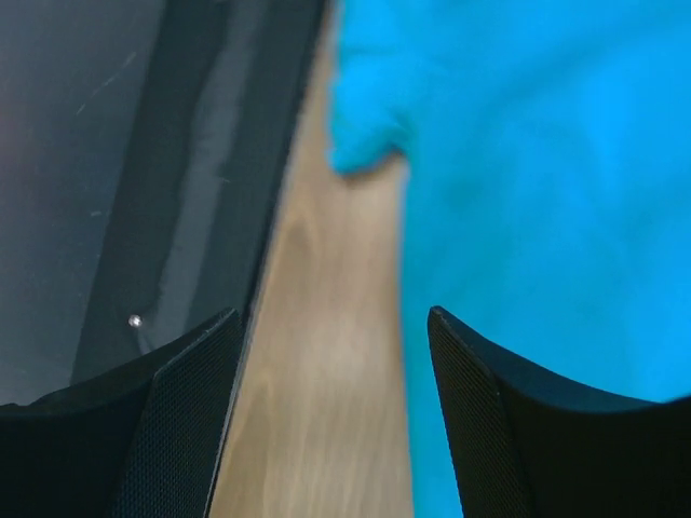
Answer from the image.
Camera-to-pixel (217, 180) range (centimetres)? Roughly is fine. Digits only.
29
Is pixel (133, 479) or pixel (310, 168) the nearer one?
pixel (133, 479)
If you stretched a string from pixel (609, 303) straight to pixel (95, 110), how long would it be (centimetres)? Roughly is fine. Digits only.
37
